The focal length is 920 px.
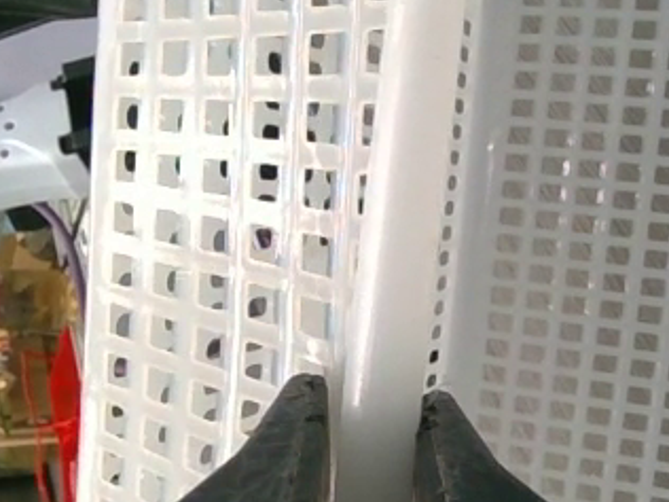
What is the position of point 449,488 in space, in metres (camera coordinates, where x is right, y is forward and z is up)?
(0.013, 0.097, -0.025)

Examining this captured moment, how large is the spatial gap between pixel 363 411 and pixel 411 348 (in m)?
0.01

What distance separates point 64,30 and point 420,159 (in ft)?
2.74

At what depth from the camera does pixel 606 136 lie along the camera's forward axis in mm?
314

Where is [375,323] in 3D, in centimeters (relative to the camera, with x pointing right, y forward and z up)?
(0.6, 12.0, -1.0)

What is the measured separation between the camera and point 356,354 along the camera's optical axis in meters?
0.12

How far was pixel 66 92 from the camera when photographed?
0.57 m

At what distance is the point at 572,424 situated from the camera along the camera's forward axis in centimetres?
32.2

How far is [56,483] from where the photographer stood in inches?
146.37

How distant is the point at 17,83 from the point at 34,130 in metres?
0.38

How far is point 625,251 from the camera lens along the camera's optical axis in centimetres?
32.1

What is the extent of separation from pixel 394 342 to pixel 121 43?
9.8cm

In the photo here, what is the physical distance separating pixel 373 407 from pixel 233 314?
1.92 inches

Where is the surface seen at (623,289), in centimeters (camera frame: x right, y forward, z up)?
(10.4, 32.2, -1.4)

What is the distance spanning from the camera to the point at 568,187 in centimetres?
31.1

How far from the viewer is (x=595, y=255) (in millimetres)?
318

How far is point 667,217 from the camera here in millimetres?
322
